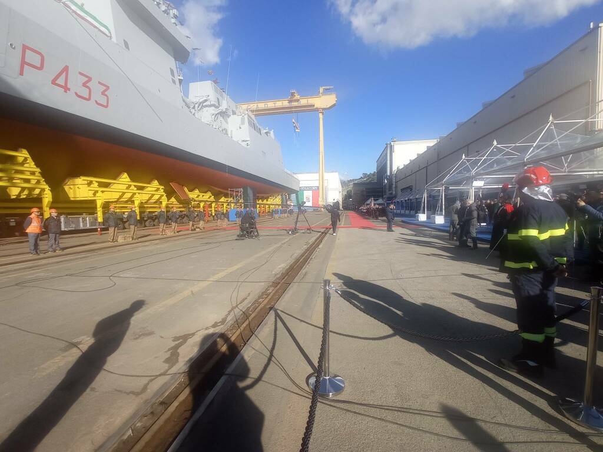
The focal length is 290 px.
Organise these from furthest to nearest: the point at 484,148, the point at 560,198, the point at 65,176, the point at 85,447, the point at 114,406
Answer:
the point at 484,148
the point at 65,176
the point at 560,198
the point at 114,406
the point at 85,447

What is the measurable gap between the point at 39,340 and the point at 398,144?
193ft

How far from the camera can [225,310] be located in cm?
414

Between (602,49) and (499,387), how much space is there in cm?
1772

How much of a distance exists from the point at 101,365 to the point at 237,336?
51.7 inches

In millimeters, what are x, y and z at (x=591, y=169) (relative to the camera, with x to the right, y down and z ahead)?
(8883, -1723, 8773)

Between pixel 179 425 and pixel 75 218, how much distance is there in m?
16.2

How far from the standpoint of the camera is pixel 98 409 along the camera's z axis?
2.15 metres

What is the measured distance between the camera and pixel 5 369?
2693 millimetres

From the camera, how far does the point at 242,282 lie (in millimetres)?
5695

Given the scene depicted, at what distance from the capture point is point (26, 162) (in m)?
9.83

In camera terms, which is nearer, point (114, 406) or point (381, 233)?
point (114, 406)

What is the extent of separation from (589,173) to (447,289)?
26.9 ft

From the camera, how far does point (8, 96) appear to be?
8375 mm

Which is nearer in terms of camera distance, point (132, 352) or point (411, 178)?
point (132, 352)

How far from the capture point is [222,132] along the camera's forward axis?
2456cm

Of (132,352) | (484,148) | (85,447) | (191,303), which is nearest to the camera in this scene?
(85,447)

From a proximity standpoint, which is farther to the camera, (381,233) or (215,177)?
(215,177)

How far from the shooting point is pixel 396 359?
2787mm

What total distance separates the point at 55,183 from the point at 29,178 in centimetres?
325

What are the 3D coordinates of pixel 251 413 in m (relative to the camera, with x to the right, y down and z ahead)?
(-0.37, 1.37, 2.09)

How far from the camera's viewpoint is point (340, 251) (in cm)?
937

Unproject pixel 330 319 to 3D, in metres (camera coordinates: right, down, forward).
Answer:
(0.39, 1.26, 3.83)
